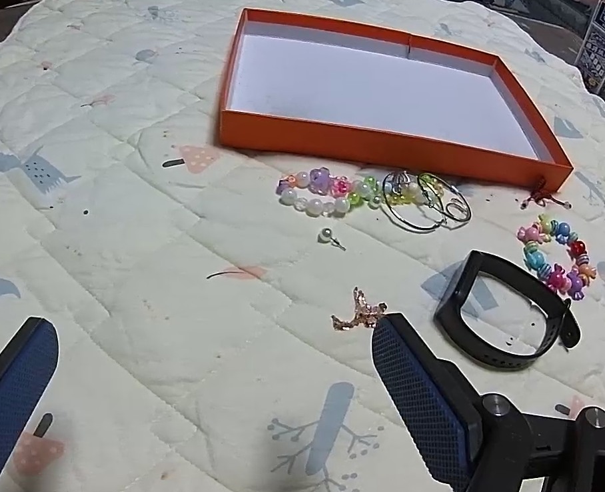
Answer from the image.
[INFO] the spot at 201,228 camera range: 23.6 cm
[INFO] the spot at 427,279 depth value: 24.1 cm
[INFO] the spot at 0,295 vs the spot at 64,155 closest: The spot at 0,295
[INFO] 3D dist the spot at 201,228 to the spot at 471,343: 16.9 cm
